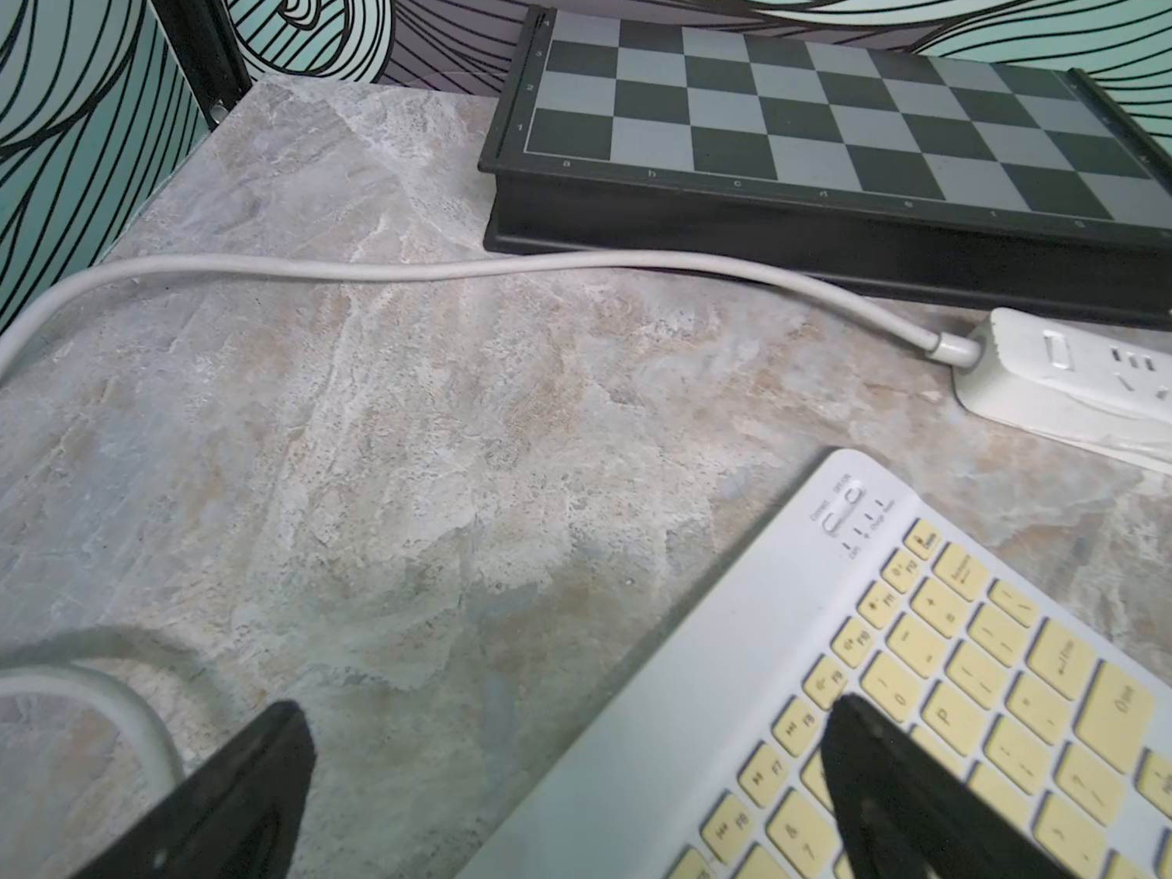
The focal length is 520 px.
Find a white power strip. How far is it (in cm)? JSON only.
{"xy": [1150, 428], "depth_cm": 20.8}
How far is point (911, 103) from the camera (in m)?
0.30
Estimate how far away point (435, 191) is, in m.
0.30
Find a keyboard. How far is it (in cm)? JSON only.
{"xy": [866, 603], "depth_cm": 17.9}
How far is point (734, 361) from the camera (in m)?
0.24
